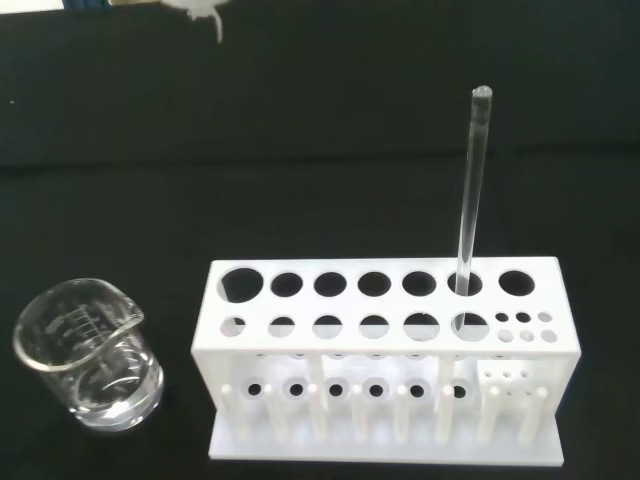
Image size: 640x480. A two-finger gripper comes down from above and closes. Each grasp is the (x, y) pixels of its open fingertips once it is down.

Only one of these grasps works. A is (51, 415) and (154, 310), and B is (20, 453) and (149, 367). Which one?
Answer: A

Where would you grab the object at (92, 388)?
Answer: [[22, 386], [147, 304]]

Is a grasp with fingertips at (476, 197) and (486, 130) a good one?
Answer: No

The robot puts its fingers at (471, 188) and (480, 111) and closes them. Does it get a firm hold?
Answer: No

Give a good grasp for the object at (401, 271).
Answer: [[330, 385], [334, 277]]

